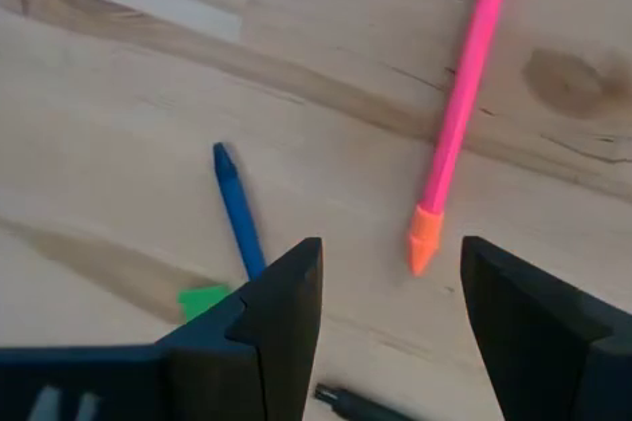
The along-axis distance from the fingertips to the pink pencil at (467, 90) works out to 1.7 in.
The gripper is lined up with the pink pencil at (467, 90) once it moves 1.0 in right and 1.3 in up.
